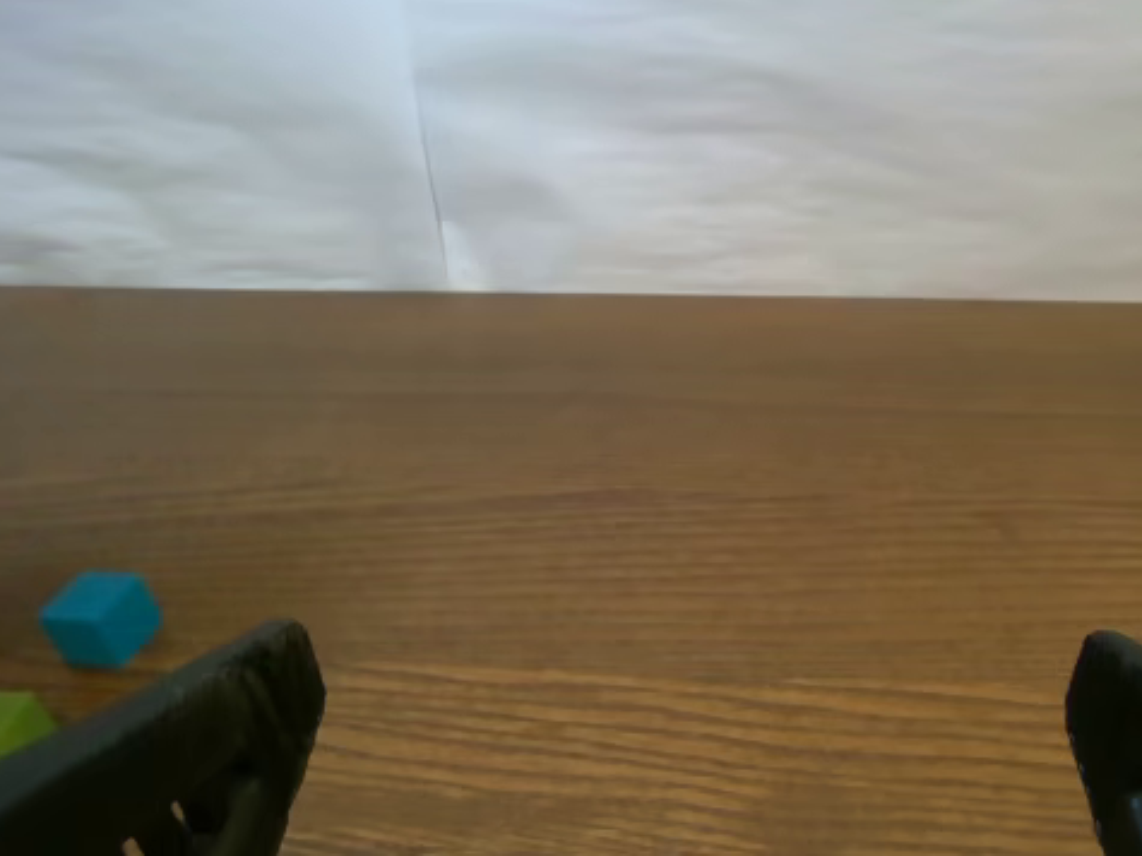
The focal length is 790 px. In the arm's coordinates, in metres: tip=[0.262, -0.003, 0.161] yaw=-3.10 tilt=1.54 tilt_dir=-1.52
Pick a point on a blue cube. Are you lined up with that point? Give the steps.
Blue cube: at (99, 619)
Where the gripper would land if lowered straight down: below the picture
Error right in the picture ~ -0.240 m
Error up in the picture ~ 0.155 m
Picture right, in the arm's axes = (cos(yaw), sin(yaw)) = (cos(-3.10), sin(-3.10)) = (-0.999, -0.042)
Picture up, in the arm's axes = (-sin(yaw), cos(yaw)) = (0.042, -0.999)
Move = error right * picture right + error up * picture up = -0.240 * (-0.999, -0.042) + 0.155 * (0.042, -0.999) = (0.246, -0.145) m
Target = tip + move = (0.262, -0.003) + (0.246, -0.145) = (0.508, -0.148) m
Distance to move = sqrt(0.246**2 + (-0.145)**2) = 0.286 m
Lined up (within 0.02 m)? 0.286 >= 0.02, so no
